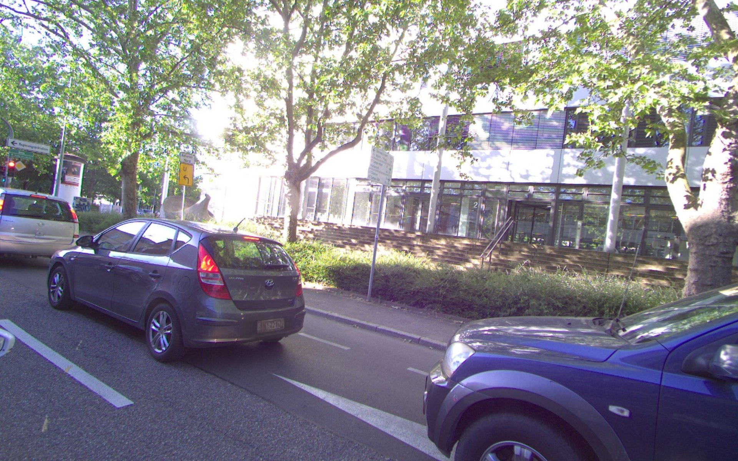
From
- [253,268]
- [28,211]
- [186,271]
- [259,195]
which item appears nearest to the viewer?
[186,271]

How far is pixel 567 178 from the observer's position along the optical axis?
18878mm

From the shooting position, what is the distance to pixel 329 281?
34.0 ft

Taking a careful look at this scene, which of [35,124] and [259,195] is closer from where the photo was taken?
[259,195]

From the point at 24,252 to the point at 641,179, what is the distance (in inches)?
861

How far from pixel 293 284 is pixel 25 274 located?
6.53 metres

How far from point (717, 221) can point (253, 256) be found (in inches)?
304

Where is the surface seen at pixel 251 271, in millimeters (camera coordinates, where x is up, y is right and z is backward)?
(-331, -1313, -4193)

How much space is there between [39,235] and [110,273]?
17.3ft

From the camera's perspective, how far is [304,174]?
11.9 metres

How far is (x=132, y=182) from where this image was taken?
17.1 metres

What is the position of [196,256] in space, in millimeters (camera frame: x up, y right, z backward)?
(-155, -1838, -4005)

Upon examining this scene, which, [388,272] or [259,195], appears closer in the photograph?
[388,272]

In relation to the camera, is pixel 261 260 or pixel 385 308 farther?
pixel 385 308

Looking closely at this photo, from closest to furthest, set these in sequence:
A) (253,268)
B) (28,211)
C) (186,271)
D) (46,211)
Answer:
(186,271) < (253,268) < (46,211) < (28,211)

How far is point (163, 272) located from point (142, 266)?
1.38 ft

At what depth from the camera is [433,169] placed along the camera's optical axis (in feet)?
74.4

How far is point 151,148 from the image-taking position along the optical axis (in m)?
21.2

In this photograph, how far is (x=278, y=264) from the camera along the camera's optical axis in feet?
15.9

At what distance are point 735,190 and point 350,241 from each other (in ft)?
46.2

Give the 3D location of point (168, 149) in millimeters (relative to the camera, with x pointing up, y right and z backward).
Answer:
(4647, -10623, -19963)

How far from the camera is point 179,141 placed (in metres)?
20.8

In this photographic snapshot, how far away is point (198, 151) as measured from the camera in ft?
74.0
